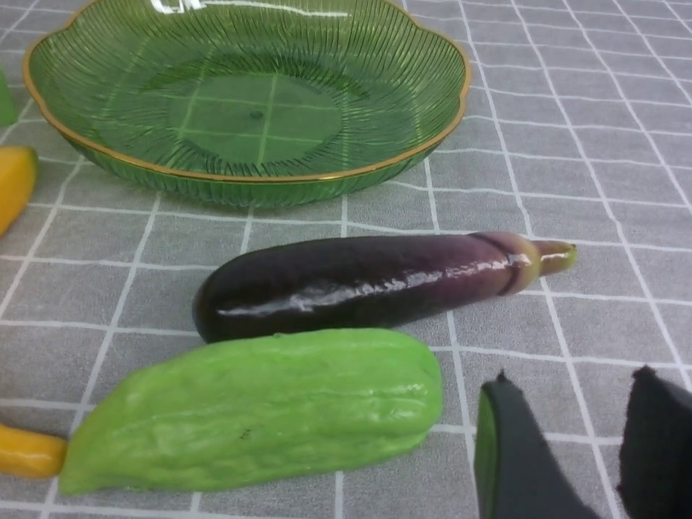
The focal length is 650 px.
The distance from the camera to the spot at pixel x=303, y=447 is 20.4 centimeters.
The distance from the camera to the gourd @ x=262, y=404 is 19.7 centimeters.
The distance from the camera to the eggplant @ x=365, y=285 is 25.4 centimeters.
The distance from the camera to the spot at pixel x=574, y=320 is 29.7 centimeters.
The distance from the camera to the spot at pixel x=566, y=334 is 28.9 centimeters.
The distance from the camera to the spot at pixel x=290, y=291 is 24.3 centimeters.
